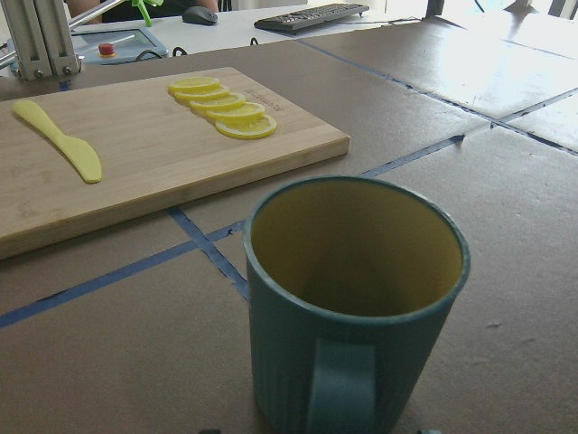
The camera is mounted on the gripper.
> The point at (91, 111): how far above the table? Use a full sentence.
Relative to the table, the height of the point at (91, 111) is 1.5cm.
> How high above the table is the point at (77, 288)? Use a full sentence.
The point at (77, 288) is 0.0cm above the table.
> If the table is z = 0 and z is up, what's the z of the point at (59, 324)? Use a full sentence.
Relative to the table, the height of the point at (59, 324) is 0.0cm.
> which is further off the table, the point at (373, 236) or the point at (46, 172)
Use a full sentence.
Of the point at (373, 236) and the point at (46, 172), the point at (373, 236) is higher.
